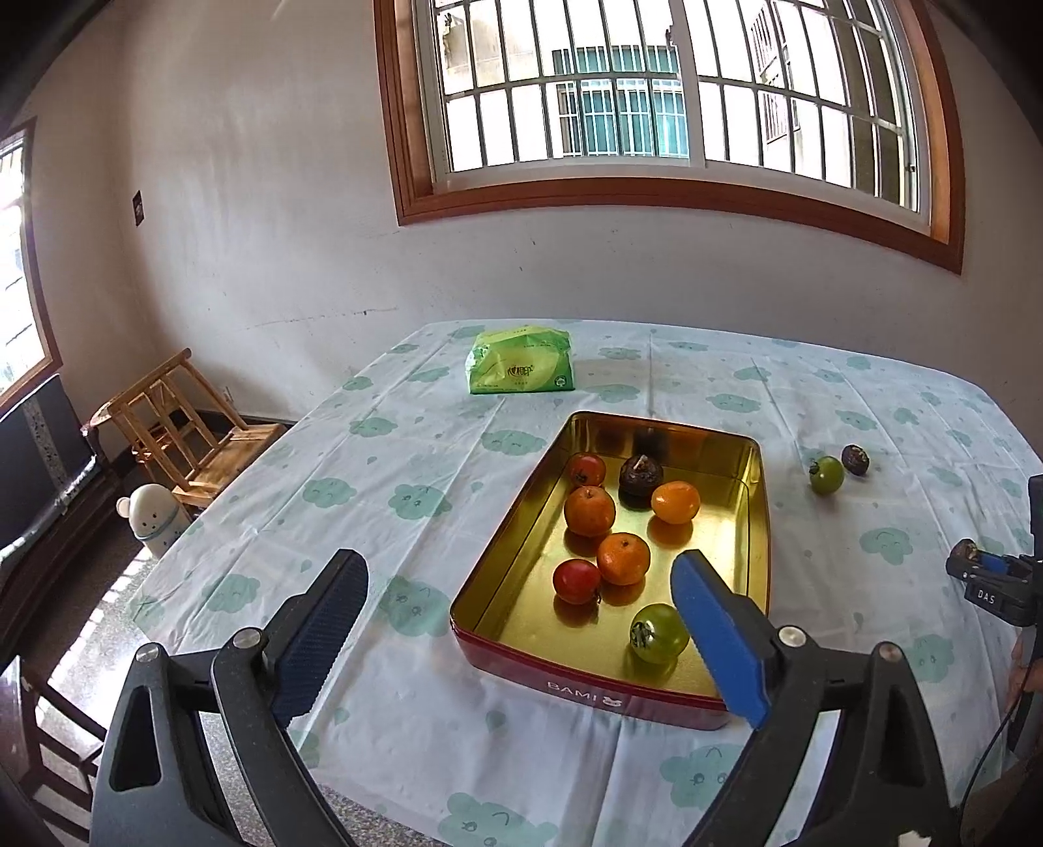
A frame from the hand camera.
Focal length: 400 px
With one ping from a sonar on the camera, would it pick up the echo off the green tomato at (657, 631) after the one off the green tissue pack? no
If they were exactly equal in size, which would fill more of the frame: the orange at (624, 557) or the green tissue pack? the orange
Would a sticker reading 'bigger of the pair' be misplaced if it went on the orange at (624, 557) rather than the green tissue pack? yes
Standing equally far from each, which of the orange at (624, 557) or the green tissue pack would call for the longer focal length to fill the shot? the orange
